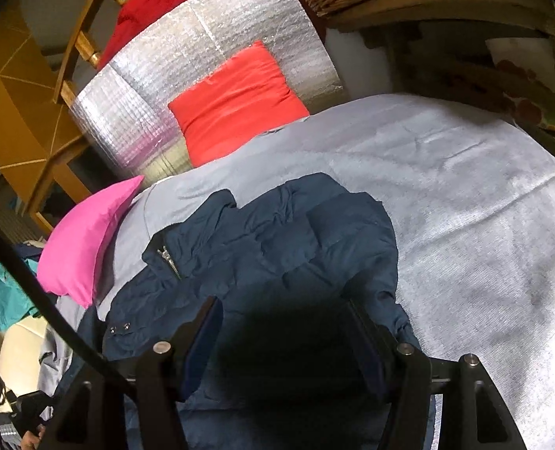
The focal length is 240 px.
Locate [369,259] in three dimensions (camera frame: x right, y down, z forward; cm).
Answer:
(6.8, 2.5, 16.8)

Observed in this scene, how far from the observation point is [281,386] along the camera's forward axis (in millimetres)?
144

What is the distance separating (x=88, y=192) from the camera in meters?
0.731

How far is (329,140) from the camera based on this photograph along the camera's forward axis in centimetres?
41.1

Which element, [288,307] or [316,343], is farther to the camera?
[288,307]

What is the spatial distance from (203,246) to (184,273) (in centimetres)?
4.6

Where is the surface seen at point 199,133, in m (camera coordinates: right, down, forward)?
(-0.244, -0.289, 0.689)

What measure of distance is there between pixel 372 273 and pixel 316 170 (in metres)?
0.222

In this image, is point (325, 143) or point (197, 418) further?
point (325, 143)

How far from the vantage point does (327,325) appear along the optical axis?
15.7 centimetres

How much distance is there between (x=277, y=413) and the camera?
13.2 cm

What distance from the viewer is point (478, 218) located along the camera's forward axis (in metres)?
0.176

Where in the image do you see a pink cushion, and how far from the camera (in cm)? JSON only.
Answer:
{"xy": [84, 235], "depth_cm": 44.3}

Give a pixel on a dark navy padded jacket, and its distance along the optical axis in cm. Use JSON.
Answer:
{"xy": [277, 247], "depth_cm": 23.0}

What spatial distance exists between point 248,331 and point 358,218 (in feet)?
0.432

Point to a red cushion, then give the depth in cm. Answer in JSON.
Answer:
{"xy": [237, 97], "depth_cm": 64.5}

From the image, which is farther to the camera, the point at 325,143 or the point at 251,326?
the point at 325,143

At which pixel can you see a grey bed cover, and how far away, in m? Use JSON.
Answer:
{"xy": [473, 204], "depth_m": 0.188}

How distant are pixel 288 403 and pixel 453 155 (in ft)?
1.066

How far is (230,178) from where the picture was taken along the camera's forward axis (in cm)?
50.1

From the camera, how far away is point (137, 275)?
14.56 inches
